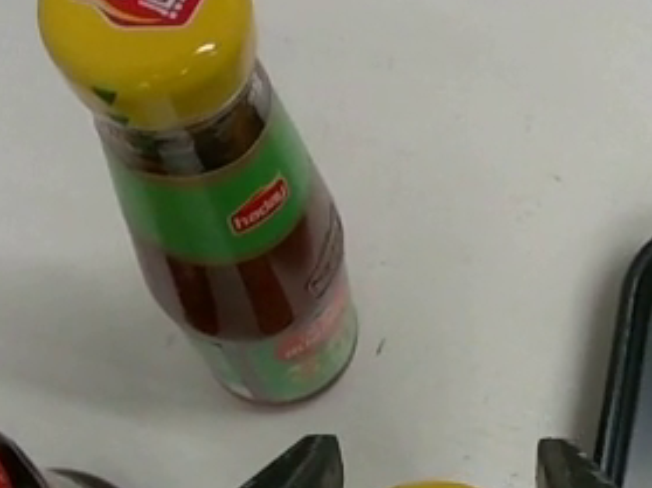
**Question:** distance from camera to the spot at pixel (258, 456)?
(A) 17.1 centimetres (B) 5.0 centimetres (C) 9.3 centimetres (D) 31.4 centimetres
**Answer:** D

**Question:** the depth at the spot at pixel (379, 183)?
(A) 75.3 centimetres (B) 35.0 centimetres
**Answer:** B

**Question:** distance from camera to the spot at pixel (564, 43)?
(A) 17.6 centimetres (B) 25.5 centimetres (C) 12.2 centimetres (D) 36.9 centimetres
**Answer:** D

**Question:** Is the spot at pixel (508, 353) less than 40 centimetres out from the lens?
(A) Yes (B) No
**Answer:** A

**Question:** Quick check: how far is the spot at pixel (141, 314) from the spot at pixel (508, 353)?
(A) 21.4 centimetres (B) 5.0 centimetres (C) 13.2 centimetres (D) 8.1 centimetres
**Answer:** C

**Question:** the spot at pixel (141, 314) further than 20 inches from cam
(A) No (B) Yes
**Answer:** A

